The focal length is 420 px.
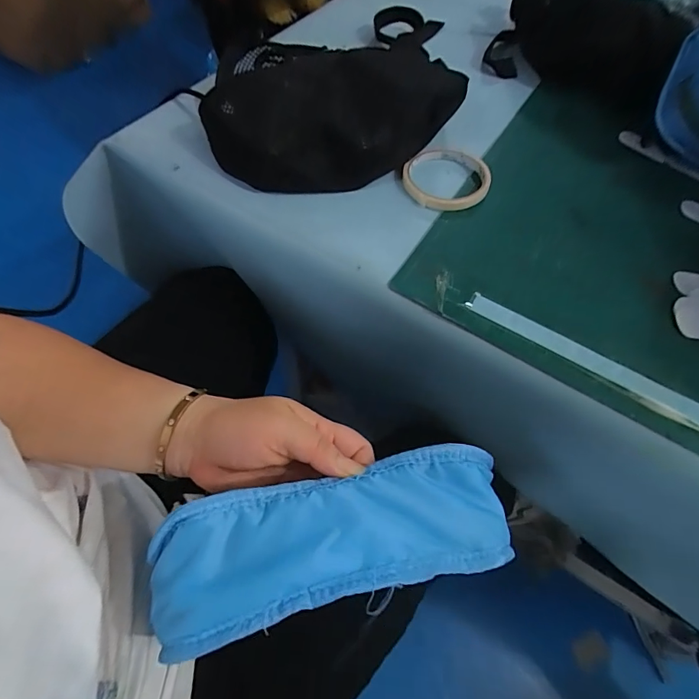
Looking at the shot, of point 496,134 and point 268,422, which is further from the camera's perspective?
point 496,134

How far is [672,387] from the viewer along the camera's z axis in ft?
1.099

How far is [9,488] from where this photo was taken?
0.202 meters

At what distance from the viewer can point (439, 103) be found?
15.53 inches

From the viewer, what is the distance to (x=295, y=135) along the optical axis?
39.2cm

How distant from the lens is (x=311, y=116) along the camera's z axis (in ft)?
1.263

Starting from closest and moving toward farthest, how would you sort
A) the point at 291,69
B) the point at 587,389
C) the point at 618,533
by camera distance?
the point at 587,389 → the point at 291,69 → the point at 618,533

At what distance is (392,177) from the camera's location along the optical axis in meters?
0.439

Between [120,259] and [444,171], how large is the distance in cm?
43.5

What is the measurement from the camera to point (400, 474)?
0.260m

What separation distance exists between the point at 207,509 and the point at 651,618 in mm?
979

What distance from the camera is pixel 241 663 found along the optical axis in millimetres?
392

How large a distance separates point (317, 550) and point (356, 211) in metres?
0.301

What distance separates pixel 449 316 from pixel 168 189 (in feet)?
1.015

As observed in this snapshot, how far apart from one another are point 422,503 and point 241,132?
349 millimetres

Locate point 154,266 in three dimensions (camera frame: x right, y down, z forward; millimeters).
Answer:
(-268, -114, 579)

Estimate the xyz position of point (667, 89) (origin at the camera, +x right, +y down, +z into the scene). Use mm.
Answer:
(343, -280, 453)

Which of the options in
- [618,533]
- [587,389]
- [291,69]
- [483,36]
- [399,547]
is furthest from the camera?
[483,36]

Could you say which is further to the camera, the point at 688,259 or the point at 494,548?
the point at 688,259

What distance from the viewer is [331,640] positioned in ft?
1.356

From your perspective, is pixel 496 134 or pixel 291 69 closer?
pixel 291 69

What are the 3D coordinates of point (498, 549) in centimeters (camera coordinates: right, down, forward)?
(8.8, 11.9, 25.3)

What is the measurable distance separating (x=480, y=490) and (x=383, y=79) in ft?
1.215
